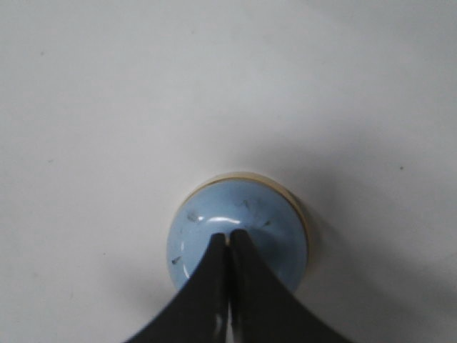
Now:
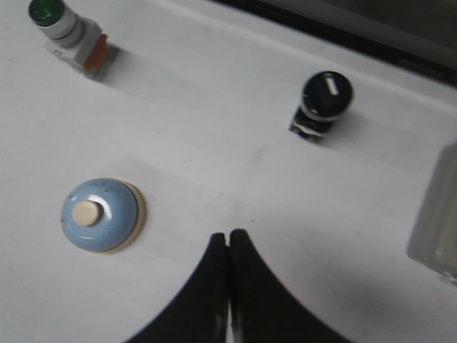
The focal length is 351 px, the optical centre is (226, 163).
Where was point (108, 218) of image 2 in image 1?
hidden
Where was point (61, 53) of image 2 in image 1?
out of view
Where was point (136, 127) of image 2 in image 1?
[312, 72]
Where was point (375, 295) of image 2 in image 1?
out of view
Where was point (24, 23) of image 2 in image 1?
out of view
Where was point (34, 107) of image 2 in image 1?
out of view
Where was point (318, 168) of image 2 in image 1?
out of view
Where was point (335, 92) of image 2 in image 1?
out of view
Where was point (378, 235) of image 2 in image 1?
out of view
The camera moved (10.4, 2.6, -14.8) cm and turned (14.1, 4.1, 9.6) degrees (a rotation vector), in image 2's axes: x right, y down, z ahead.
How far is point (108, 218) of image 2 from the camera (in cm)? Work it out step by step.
In image 1: hidden, so can't triangulate
Depth ~ 26.7 cm
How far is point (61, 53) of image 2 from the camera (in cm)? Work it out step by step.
In image 1: out of view, so can't triangulate
Depth ~ 28.2 cm
